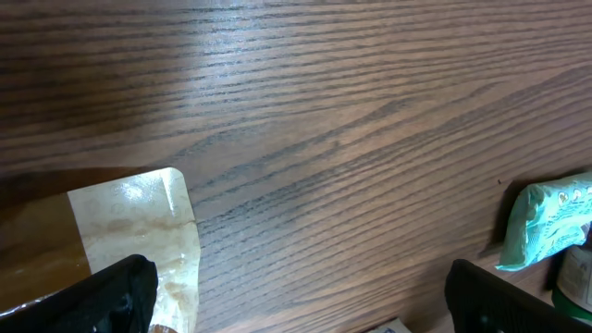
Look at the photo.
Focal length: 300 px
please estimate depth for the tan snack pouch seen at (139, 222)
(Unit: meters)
The camera is 0.129 m from the tan snack pouch seen at (139, 222).

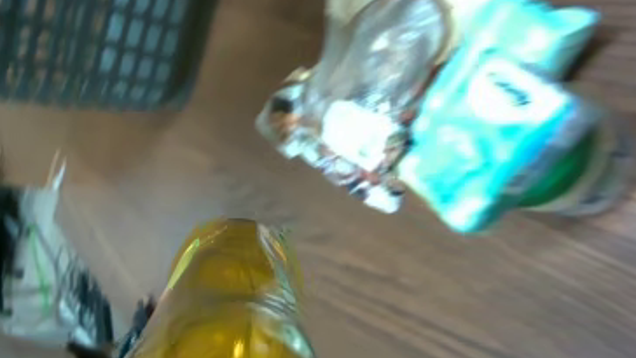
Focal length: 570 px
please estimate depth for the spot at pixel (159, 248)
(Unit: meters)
The camera is 0.687 m from the spot at pixel (159, 248).

